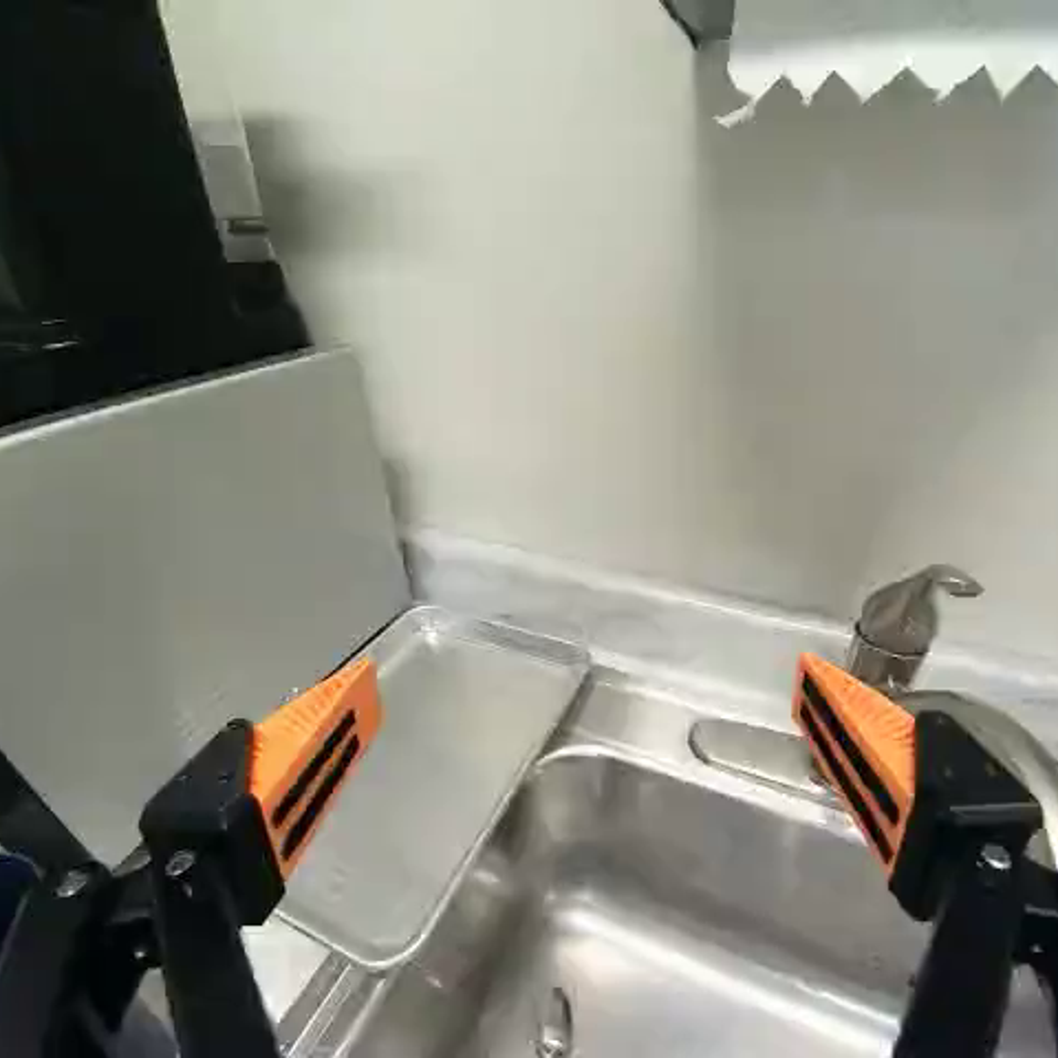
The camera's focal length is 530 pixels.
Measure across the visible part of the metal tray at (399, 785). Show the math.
Physical size ≈ 31.5 cm
Opposite edges: (309, 931), (499, 626)
Size in the image = √((499 − 309)² + (931 − 626)²) = 359 px
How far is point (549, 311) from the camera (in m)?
0.47
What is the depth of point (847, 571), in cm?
47.7
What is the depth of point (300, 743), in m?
0.13
